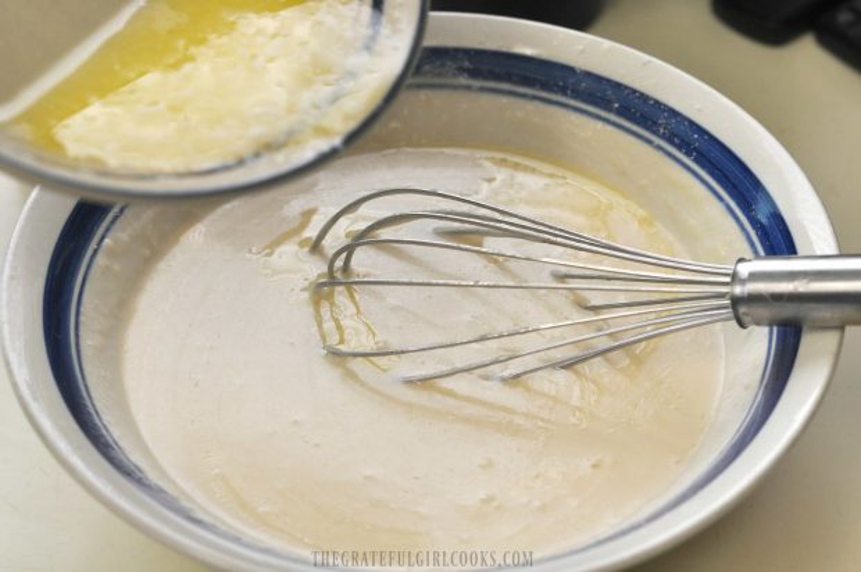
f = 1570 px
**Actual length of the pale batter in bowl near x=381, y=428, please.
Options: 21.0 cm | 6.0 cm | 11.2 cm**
21.0 cm

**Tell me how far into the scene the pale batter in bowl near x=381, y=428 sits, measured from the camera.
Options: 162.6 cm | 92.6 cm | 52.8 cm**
52.8 cm

